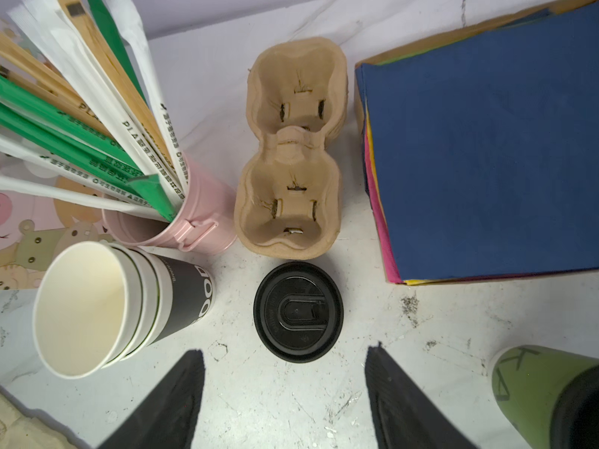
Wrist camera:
(1) If a scanner swept across the photo starting from its left edge, which would it reach first, the lidded green cup or the pulp carrier?
A) the pulp carrier B) the lidded green cup
Solution: A
(2) The lidded green cup sits toward which compass direction, west or east, if this photo was taken with the camera level and looking south?
A) west B) east
Solution: A
(3) If the two objects were actually the same size, which would look smaller in the image, the pulp carrier or the lidded green cup?
A) the pulp carrier B) the lidded green cup
Solution: A
(4) If a radar at the camera scanned the scene, which of the pulp carrier or the lidded green cup would give the shorter echo delay?
A) the pulp carrier B) the lidded green cup
Solution: B
